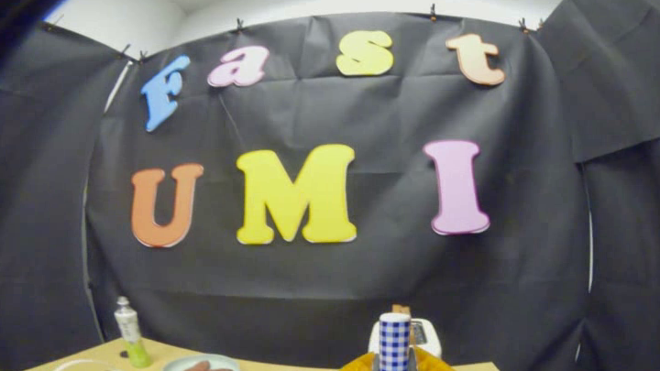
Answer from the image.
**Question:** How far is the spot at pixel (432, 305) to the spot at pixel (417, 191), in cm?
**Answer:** Approximately 36.1 centimeters.

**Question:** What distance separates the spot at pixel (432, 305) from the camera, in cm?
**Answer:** I'd say 69.2 centimeters.

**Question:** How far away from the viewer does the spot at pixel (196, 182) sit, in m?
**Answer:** The camera is 0.885 meters from the spot at pixel (196, 182).

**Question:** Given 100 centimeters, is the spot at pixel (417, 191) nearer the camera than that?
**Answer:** yes

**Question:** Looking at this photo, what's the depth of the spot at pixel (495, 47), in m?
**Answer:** Around 0.886 meters.

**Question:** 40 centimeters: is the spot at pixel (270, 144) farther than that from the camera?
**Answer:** yes

